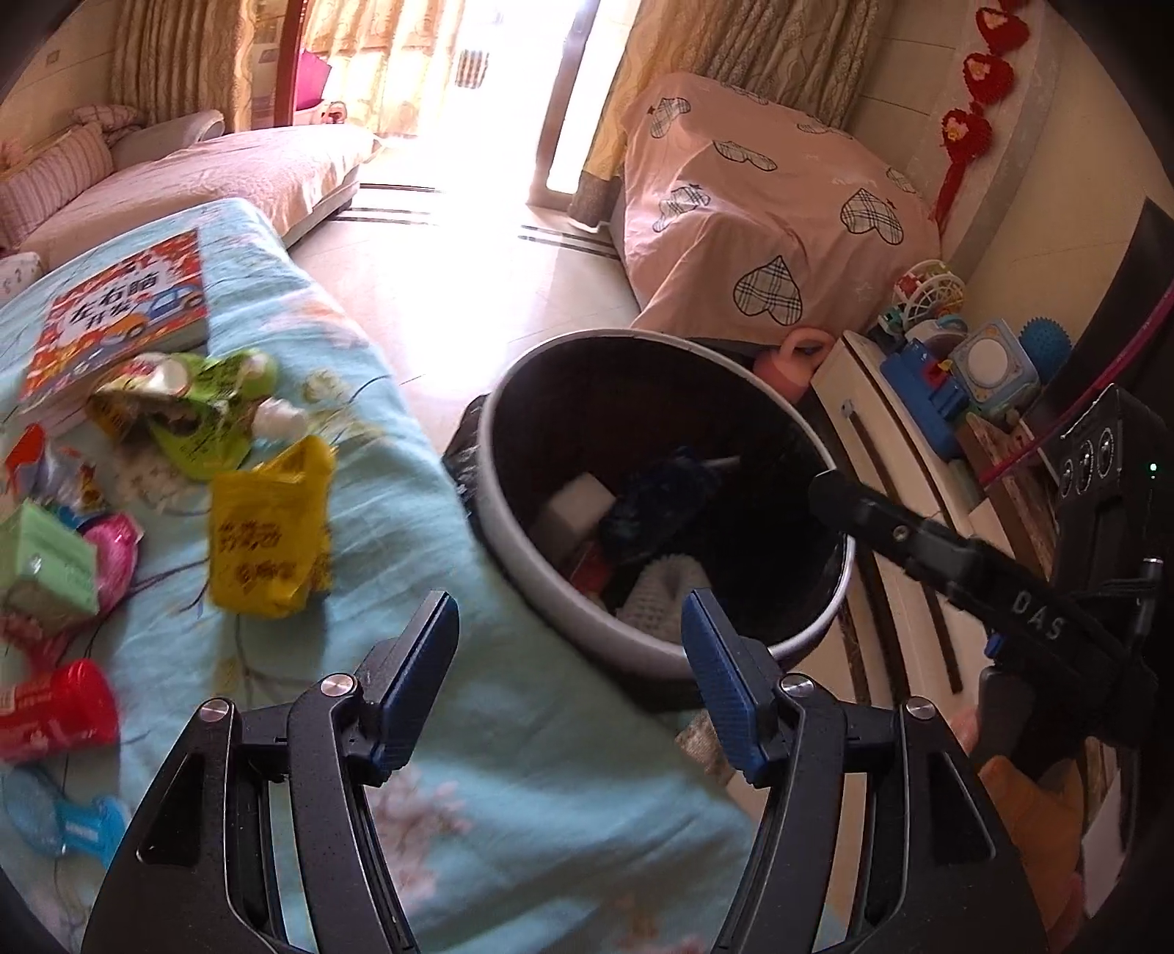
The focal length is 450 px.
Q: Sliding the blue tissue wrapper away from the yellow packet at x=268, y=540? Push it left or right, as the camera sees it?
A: right
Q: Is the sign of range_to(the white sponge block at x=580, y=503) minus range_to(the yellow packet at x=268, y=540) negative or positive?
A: positive
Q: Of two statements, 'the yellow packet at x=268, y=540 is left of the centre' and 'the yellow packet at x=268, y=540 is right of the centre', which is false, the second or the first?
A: the second
